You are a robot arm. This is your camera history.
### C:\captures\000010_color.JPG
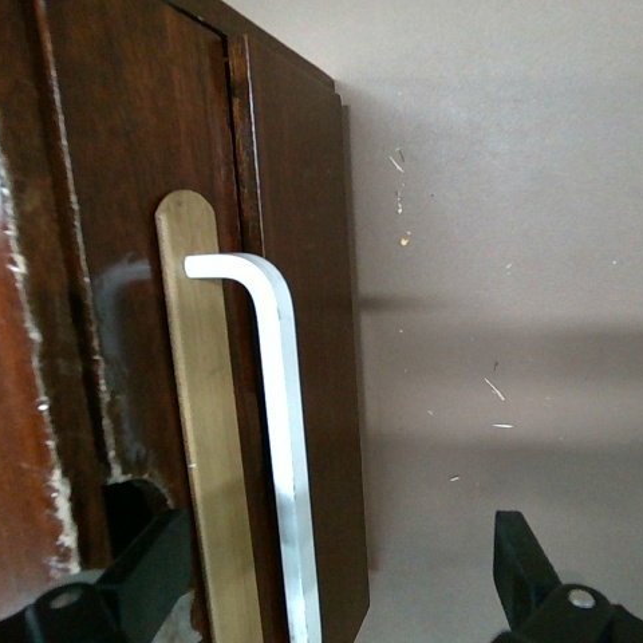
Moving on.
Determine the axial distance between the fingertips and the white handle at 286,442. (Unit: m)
0.007 m
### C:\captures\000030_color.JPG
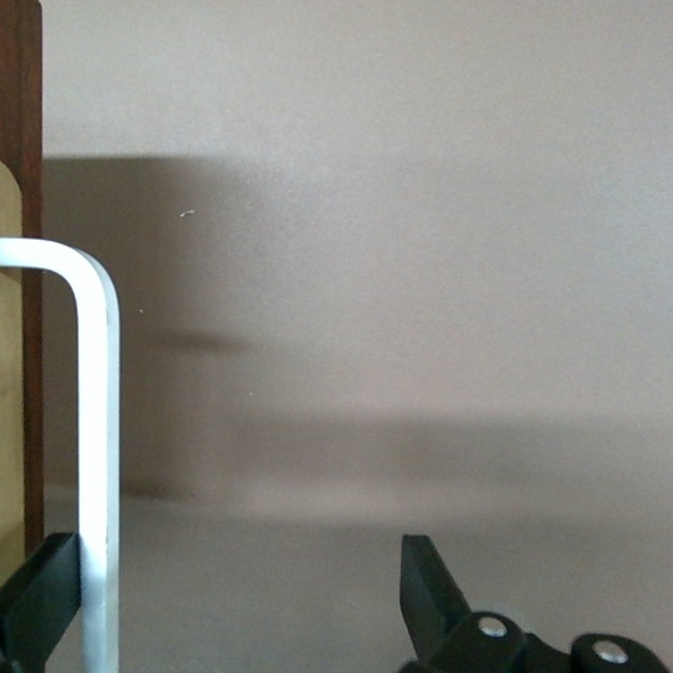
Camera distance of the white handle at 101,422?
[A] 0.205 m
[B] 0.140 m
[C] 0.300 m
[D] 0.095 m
B
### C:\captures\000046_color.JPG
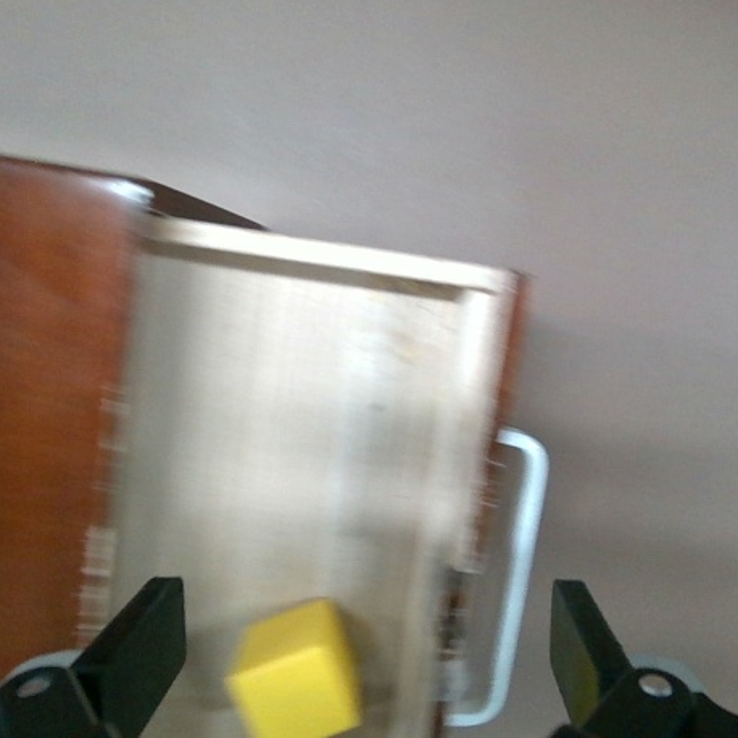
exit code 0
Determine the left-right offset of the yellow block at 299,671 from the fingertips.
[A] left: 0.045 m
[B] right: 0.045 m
A
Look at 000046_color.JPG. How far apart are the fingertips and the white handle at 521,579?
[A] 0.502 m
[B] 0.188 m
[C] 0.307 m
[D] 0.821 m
B
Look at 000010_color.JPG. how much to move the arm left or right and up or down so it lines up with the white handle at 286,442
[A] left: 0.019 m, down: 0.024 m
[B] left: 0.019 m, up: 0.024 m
B
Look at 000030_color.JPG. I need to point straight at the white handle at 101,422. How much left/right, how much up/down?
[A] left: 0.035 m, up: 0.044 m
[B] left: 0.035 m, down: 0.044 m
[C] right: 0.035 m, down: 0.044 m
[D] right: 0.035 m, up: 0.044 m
A
